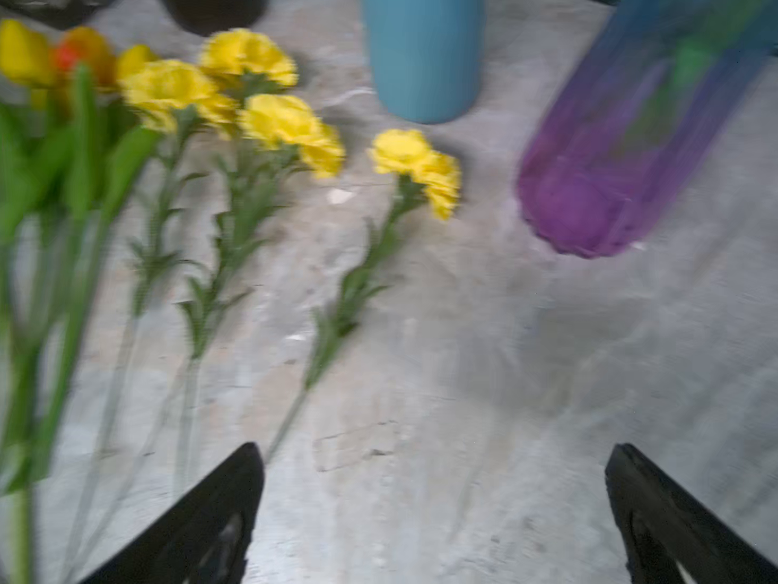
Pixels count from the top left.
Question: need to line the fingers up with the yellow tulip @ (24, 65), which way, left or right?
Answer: left

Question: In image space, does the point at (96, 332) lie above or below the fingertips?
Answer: above

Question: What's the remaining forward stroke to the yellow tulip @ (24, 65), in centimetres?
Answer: 25.1

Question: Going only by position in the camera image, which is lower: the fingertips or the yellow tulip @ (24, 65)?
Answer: the fingertips

